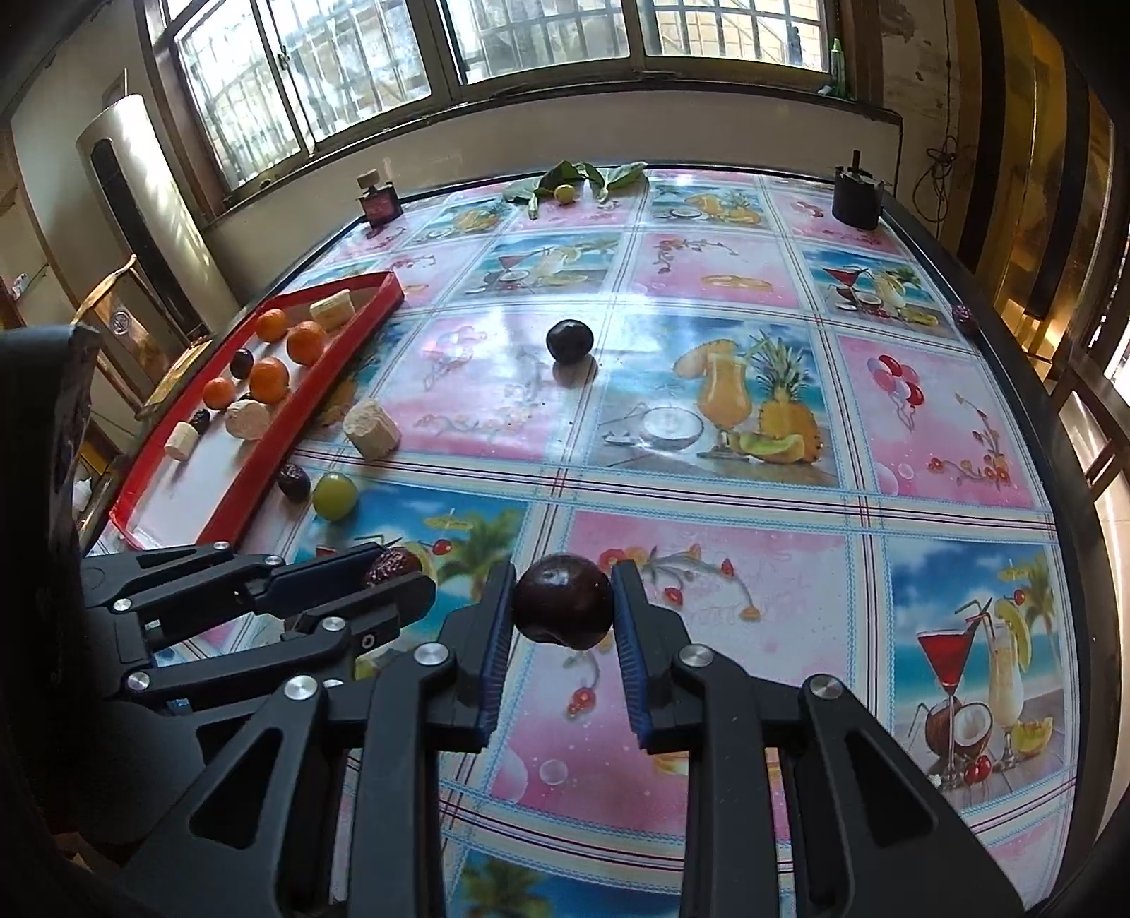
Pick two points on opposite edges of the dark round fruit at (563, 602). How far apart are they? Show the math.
Actual size: about 2.4 cm
Edges: (555, 644), (573, 555)
Size in the image = sqrt((573 - 555)^2 + (644 - 555)^2) = 91 px
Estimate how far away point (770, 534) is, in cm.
16.6
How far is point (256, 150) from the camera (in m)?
1.151
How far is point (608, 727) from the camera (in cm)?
13.1
